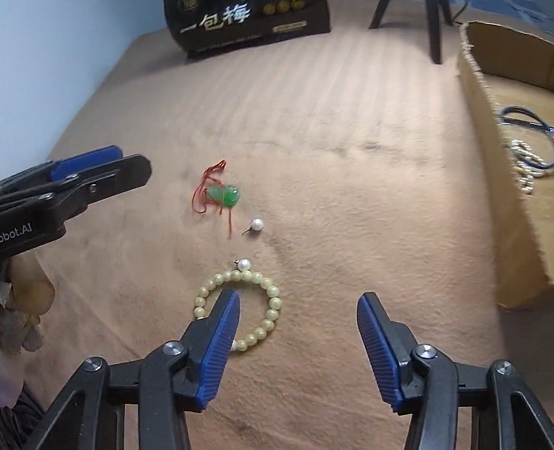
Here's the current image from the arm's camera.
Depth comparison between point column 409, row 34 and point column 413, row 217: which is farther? Point column 409, row 34 lies farther out.
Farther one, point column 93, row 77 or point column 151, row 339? Point column 93, row 77 is more distant.
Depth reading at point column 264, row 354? I'd estimate 0.167 m.
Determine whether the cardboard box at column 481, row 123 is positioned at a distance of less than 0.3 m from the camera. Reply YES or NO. YES
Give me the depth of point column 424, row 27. Somewhere near 0.288 m.
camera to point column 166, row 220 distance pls The camera is 0.241 m from point column 166, row 220.
